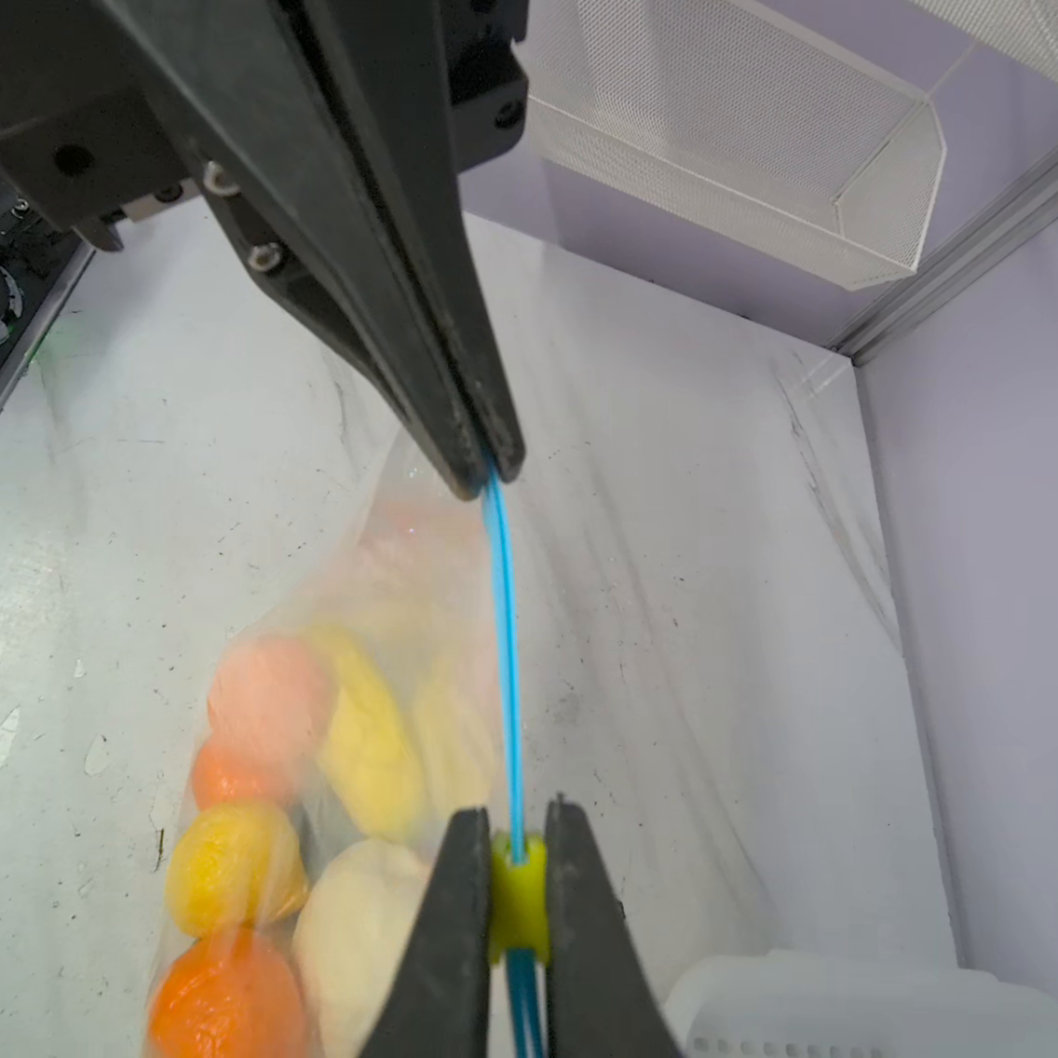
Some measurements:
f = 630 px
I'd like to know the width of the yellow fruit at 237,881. 6.0 centimetres
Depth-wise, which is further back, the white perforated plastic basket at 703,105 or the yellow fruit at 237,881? the white perforated plastic basket
